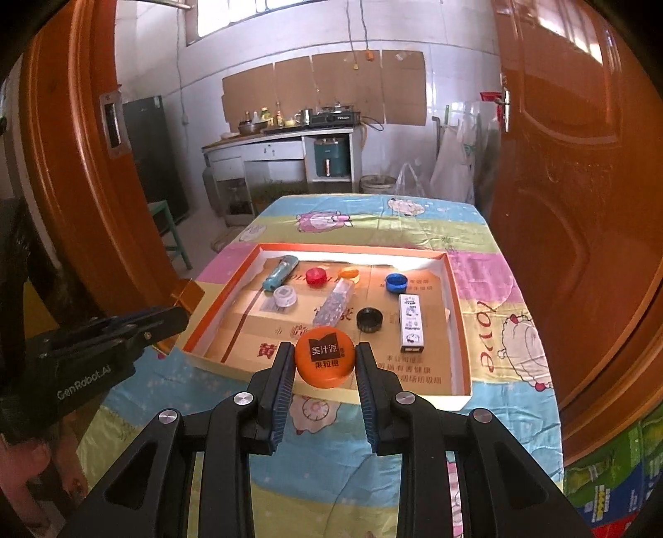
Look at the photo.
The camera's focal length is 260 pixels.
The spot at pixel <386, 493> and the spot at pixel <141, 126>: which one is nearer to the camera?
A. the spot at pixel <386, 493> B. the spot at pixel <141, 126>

A

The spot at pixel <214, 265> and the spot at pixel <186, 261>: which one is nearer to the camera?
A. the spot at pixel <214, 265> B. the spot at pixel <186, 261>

A

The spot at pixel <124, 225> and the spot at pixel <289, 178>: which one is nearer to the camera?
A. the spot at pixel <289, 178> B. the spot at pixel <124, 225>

B

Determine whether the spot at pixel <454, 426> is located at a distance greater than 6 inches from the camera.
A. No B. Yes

A

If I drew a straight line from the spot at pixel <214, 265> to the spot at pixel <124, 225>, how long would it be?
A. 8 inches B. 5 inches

A

